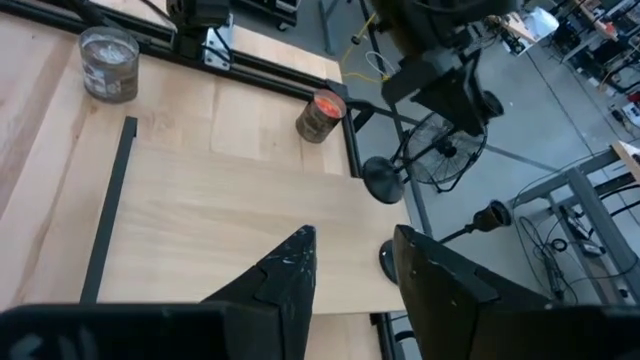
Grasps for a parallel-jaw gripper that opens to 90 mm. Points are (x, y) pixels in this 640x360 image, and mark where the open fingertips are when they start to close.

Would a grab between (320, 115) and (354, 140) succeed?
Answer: No

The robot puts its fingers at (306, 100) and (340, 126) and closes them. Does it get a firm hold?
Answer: Yes

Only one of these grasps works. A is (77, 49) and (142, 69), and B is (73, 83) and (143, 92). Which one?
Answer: A

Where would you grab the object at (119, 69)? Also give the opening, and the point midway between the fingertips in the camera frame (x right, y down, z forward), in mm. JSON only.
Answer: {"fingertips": [[75, 55], [143, 65]], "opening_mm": 90, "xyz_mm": [-333, -192, 508]}

